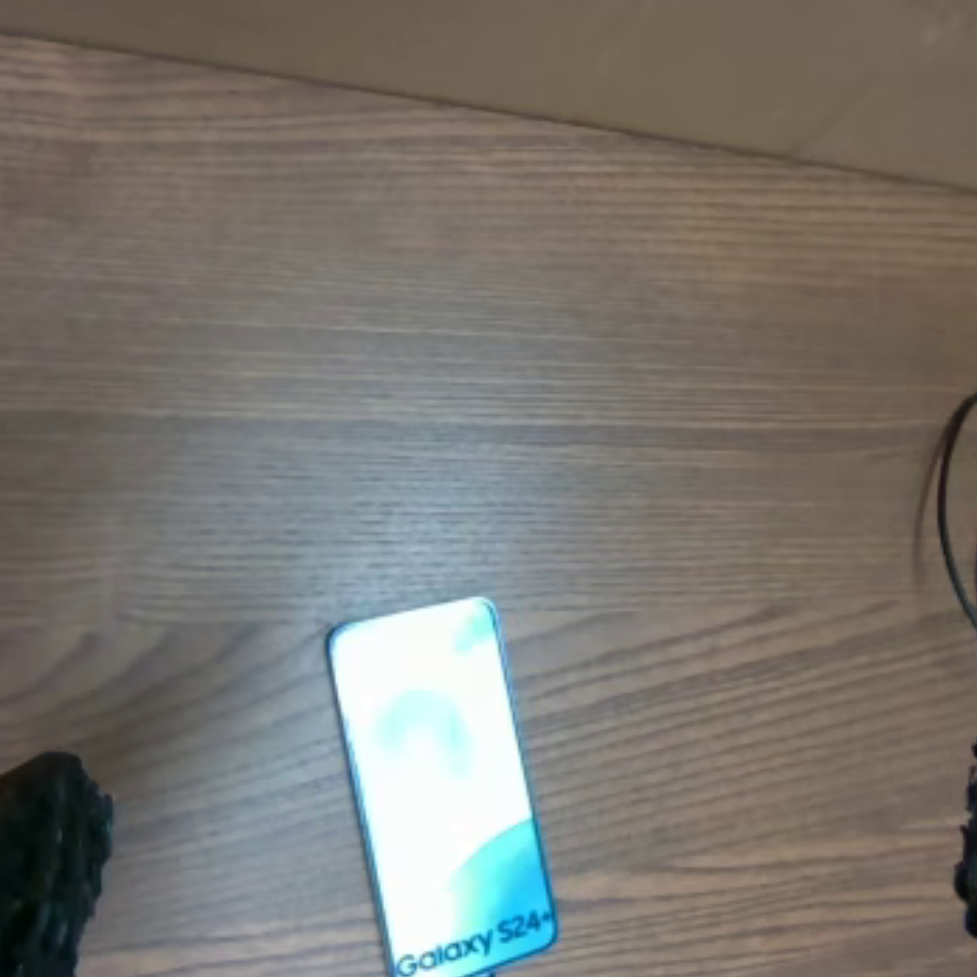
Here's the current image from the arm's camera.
Distance between end-effector fingertips and the phone @ (457, 857)?
about 33.0 centimeters

